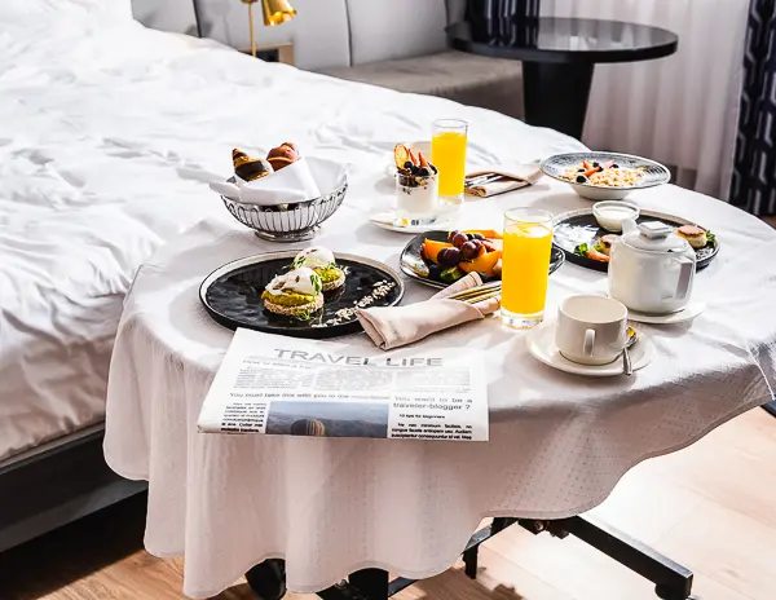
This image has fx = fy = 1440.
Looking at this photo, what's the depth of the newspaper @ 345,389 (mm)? 1691 mm.
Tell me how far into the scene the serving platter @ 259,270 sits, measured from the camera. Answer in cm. 202.2 cm.
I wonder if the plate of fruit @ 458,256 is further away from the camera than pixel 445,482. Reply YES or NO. YES.
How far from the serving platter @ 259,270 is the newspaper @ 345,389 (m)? 0.385 m.
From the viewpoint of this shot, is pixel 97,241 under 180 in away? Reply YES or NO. YES.
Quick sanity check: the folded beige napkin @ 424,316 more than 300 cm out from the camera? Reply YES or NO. NO.
